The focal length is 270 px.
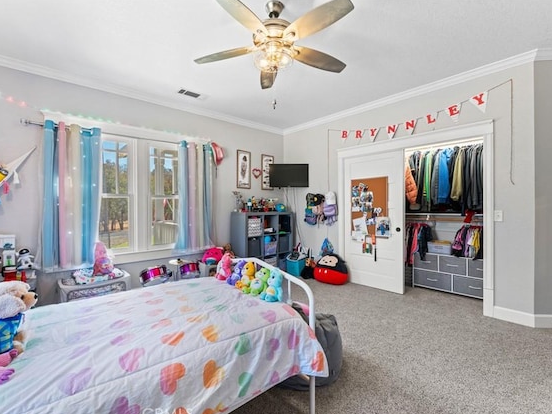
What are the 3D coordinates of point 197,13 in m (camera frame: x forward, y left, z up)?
(2.03, 0.59, 1.44)

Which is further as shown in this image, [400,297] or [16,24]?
[400,297]

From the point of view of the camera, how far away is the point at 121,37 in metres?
2.25

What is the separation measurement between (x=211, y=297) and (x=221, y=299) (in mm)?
78

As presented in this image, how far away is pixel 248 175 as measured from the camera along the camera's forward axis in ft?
15.0

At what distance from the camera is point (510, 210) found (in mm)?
2894

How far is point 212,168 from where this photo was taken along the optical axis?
13.3ft

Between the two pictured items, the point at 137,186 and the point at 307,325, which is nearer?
the point at 307,325

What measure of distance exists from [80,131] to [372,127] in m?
3.66

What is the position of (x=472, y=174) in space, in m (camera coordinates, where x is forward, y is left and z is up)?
(3.50, -2.44, 0.40)

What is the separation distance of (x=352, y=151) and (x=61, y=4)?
357 centimetres

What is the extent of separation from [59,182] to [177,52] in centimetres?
179

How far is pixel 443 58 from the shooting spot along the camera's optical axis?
9.03ft

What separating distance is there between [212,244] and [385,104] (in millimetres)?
3114

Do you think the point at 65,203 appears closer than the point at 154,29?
No

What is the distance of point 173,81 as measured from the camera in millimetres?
3075

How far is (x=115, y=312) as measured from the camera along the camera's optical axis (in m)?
1.53

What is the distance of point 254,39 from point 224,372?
6.83ft

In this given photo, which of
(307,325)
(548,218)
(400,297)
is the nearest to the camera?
(307,325)

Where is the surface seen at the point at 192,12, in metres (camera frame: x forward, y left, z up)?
(2.02, 0.62, 1.44)

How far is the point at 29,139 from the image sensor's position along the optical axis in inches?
104

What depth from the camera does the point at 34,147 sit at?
2.67 metres

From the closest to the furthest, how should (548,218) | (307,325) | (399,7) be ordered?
(307,325), (399,7), (548,218)
